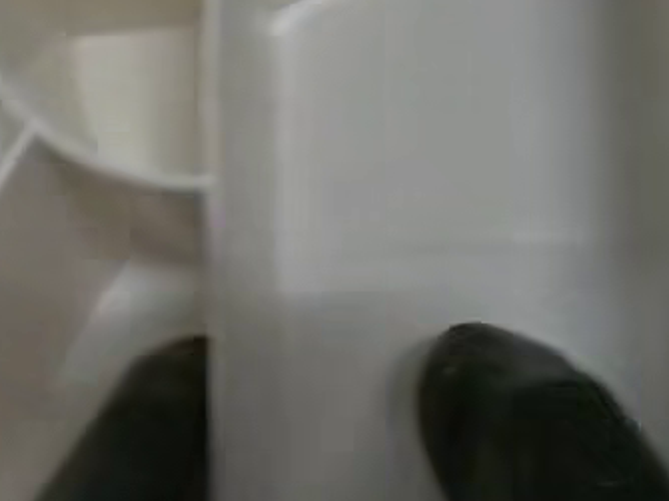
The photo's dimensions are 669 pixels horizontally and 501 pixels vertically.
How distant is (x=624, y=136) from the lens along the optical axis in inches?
4.35

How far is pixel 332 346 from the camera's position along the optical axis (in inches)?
4.20

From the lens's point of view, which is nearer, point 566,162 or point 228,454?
point 228,454

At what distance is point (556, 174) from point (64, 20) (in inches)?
2.93

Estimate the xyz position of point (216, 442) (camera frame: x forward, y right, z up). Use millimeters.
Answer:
(78, -11, -19)

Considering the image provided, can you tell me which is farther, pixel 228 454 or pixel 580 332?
pixel 580 332

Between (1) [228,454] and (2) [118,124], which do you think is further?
(2) [118,124]

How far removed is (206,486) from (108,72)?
0.245ft

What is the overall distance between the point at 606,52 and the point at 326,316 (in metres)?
0.052

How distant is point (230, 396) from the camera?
0.090 meters

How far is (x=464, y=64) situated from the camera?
0.117 m

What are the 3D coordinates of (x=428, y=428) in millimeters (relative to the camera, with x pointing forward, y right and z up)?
(90, 11, -20)

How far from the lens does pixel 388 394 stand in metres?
0.105

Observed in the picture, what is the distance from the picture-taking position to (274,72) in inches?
4.64

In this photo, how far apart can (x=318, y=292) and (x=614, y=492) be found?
5.3 cm

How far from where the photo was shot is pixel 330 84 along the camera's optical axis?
118mm

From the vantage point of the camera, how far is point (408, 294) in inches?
4.29

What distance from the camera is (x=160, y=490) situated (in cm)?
6.4

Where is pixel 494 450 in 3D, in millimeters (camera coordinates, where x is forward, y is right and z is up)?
(74, 15, -18)

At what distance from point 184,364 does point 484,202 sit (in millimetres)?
50
